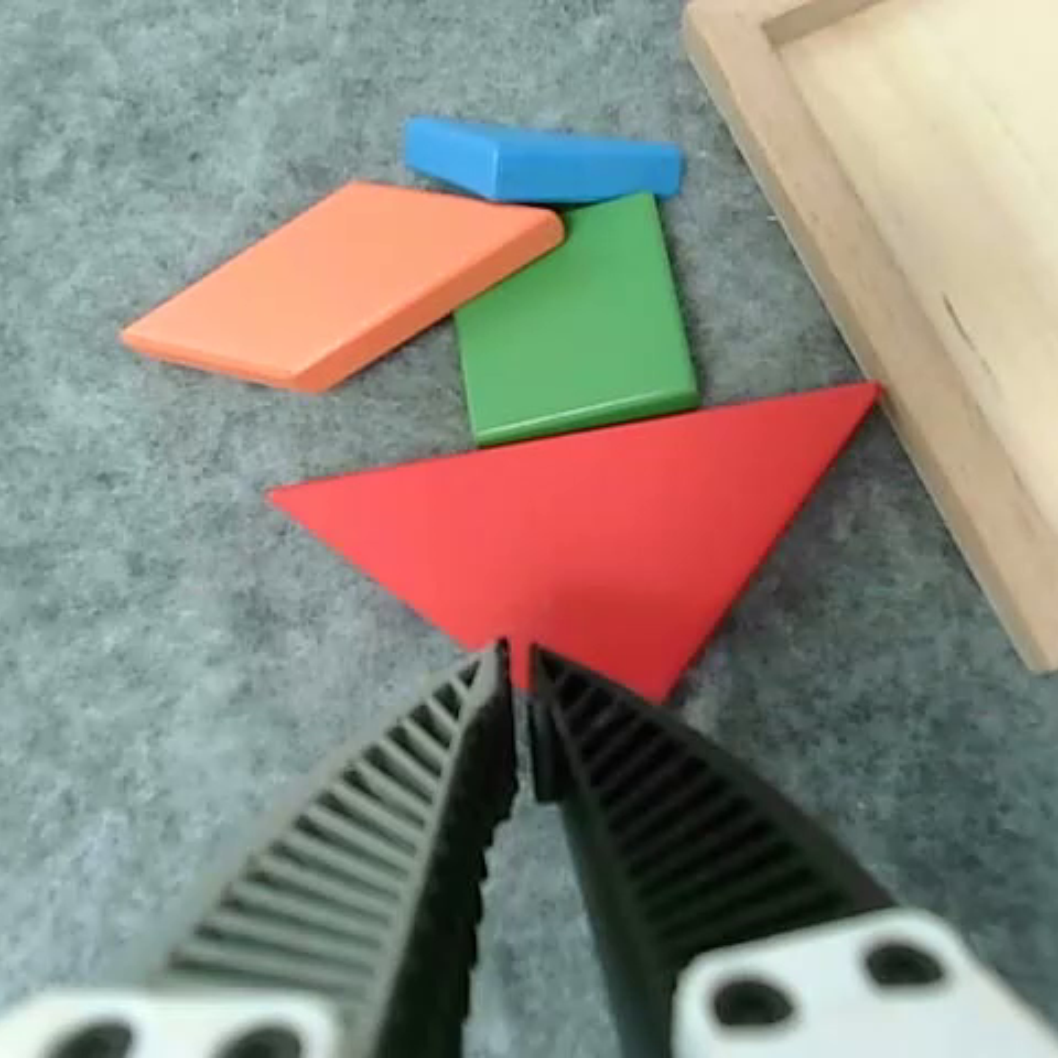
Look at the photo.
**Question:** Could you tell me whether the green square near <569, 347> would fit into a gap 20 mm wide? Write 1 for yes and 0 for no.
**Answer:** 0

